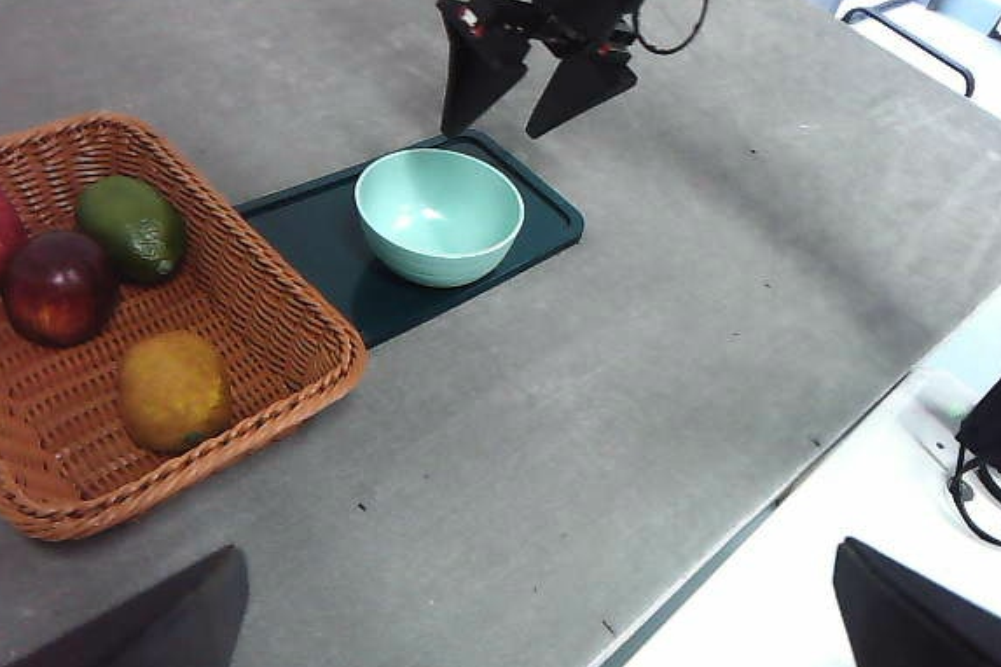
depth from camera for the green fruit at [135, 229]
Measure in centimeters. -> approximately 49.0 cm
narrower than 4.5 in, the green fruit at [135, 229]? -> yes
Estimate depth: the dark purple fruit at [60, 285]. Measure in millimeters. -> approximately 450 mm
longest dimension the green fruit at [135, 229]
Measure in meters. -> approximately 0.076 m
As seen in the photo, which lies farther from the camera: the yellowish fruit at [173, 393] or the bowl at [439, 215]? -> the bowl
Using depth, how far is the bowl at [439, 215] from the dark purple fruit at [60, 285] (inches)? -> approximately 10.7 in
